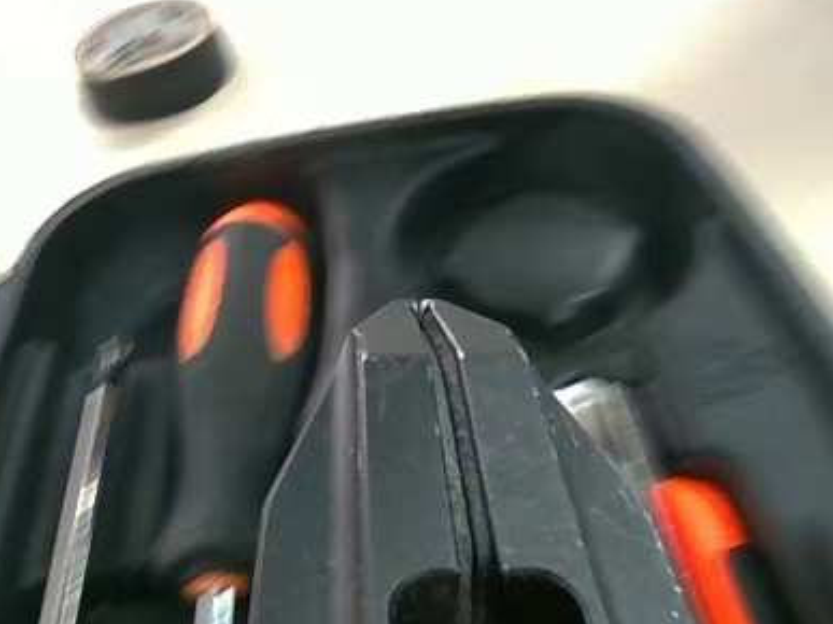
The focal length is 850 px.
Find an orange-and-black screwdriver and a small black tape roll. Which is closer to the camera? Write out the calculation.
Orange-and-black screwdriver: at (248, 295), depth ≈ 16.0 cm
Small black tape roll: at (151, 59), depth ≈ 26.4 cm
Depths: 16.0 < 26.4
Closer: orange-and-black screwdriver
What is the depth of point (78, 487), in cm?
13.9
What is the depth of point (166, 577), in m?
0.125
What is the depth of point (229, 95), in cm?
26.2
